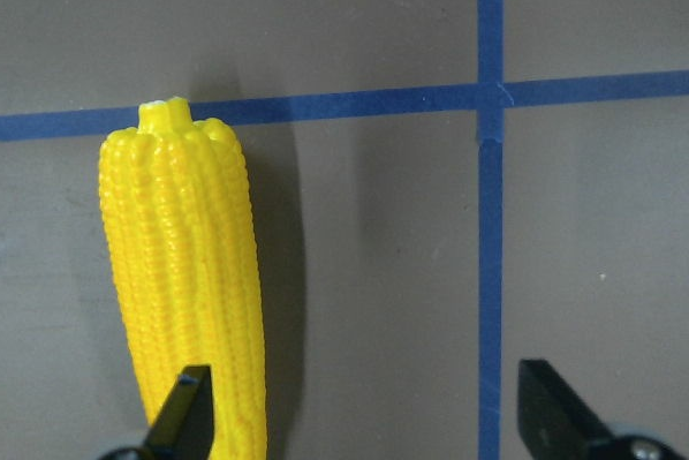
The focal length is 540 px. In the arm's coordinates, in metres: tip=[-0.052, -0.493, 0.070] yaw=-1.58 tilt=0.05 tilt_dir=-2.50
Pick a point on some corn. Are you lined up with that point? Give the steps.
Corn: at (175, 206)
Going straight down, the gripper lands at: (347, 302)
Gap right in the image ≈ -0.056 m
Gap up in the image ≈ 0.050 m
Image right, in the arm's axes = (cos(yaw), sin(yaw)) = (cos(-1.58), sin(-1.58)) = (-0.009, -1.000)
Image up, in the arm's axes = (-sin(yaw), cos(yaw)) = (1.000, -0.009)
Move = gap right × image right + gap up × image up = -0.056 × (-0.009, -1.000) + 0.050 × (1.000, -0.009) = (0.051, 0.056) m
New position = tip + move = (-0.052, -0.493) + (0.051, 0.056) = (-0.001, -0.437) m
Distance to move = √(0.051² + 0.056²) = 0.076 m
Lined up (within 0.02 m)? 0.076 ≥ 0.02, so no
